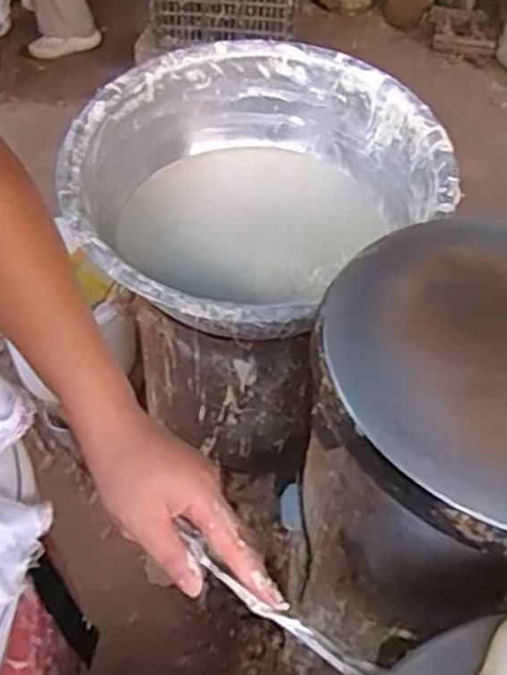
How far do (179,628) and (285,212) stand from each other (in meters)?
0.746

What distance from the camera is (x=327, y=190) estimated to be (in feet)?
3.827

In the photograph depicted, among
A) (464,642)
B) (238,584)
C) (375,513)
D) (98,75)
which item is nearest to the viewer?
(238,584)

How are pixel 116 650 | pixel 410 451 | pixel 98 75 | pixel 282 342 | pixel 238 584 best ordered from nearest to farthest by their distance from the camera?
pixel 238 584 < pixel 410 451 < pixel 282 342 < pixel 116 650 < pixel 98 75

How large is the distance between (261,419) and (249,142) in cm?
47.4

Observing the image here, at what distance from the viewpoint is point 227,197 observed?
1166 mm

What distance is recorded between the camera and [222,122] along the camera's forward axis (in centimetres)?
119.1

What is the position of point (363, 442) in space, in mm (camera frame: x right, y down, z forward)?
(93, 85, 619)

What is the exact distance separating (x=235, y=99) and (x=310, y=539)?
28.41 inches

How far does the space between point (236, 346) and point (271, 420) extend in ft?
0.658

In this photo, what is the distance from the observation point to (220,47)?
111.9cm

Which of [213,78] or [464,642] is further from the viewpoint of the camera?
[213,78]

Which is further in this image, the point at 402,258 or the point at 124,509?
the point at 402,258

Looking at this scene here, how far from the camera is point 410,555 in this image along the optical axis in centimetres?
68.3

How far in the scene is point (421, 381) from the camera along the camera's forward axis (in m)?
0.651

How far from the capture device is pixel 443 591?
68.1cm

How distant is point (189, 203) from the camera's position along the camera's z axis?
1.156 meters

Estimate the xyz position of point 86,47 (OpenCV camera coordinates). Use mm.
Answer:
(-624, -1088, 2521)

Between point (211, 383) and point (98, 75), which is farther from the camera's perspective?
point (98, 75)

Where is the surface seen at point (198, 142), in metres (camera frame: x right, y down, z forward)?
(-0.094, -0.338, 1.188)

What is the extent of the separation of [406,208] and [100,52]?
1869 mm

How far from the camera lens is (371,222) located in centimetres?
110.4

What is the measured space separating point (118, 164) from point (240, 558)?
789 mm
